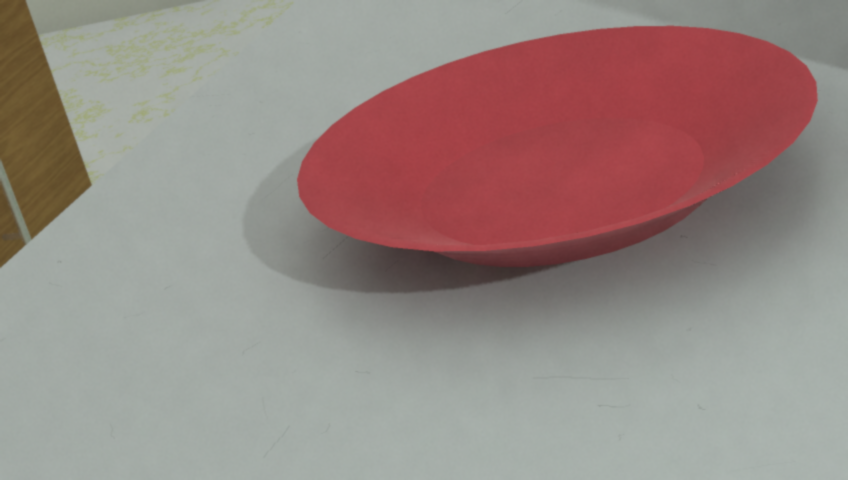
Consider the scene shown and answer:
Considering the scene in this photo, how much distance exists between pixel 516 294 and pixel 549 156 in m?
0.073

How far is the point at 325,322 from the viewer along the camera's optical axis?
14.38 inches

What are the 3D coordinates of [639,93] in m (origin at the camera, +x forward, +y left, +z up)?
(0.433, -0.066, 0.045)

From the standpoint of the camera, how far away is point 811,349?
12.06 inches

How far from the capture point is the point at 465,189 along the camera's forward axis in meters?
0.409

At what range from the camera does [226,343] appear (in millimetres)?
367

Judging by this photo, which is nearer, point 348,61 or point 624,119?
point 624,119

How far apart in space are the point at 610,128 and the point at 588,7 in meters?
0.130

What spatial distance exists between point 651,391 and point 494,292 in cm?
6.5

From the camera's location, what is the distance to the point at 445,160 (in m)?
0.429

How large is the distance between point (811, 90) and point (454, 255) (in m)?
0.105

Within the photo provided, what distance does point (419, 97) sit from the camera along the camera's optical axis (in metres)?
0.445

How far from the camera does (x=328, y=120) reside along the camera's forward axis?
0.495m

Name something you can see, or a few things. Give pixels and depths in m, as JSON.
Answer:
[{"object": "plate", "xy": [558, 143], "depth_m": 0.424}]

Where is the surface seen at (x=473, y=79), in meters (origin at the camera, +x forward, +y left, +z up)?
(0.451, -0.016, 0.051)

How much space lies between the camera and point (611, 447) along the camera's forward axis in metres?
0.291

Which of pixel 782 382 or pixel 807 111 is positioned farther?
pixel 807 111

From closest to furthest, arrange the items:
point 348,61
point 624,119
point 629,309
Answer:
point 629,309 → point 624,119 → point 348,61
